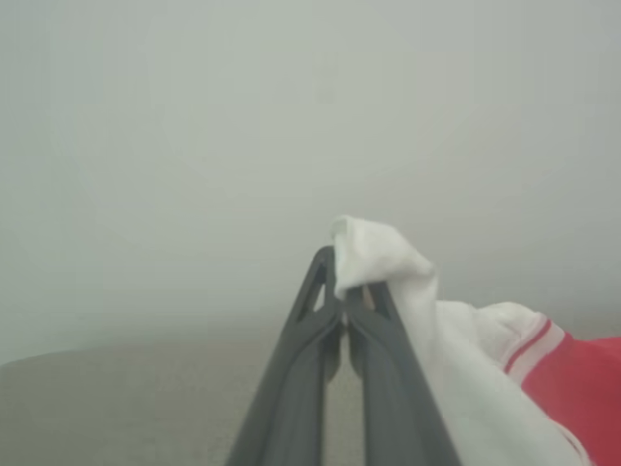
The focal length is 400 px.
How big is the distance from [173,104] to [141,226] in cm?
18.2

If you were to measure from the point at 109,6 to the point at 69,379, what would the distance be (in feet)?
1.379

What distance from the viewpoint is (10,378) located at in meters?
0.442

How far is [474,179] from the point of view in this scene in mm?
555

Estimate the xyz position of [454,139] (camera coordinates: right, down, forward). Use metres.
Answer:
(0.200, -0.131, 0.536)

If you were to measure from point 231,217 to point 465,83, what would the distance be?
372 mm

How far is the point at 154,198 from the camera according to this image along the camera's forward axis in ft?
1.905

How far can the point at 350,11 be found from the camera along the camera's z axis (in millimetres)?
482

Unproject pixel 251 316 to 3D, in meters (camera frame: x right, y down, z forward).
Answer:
(-0.093, 0.133, 0.652)

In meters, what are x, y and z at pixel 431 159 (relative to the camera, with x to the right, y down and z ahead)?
(0.170, -0.105, 0.546)

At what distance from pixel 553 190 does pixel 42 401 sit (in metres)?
0.675

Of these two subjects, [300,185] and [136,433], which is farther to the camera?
[300,185]

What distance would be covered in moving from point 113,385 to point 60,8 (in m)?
0.435

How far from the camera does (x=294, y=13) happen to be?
485 millimetres

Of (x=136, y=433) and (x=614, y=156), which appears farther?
(x=614, y=156)

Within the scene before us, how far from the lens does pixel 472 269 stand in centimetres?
61.1

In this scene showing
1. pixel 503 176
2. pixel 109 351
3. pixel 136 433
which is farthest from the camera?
pixel 503 176

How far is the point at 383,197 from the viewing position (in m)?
0.570

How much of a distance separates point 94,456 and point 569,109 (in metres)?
0.665

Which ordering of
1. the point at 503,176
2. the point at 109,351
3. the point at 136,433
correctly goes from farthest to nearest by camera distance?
the point at 503,176, the point at 109,351, the point at 136,433

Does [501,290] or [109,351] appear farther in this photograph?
[501,290]

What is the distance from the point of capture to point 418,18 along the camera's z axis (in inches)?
18.97

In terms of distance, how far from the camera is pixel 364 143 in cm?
54.2
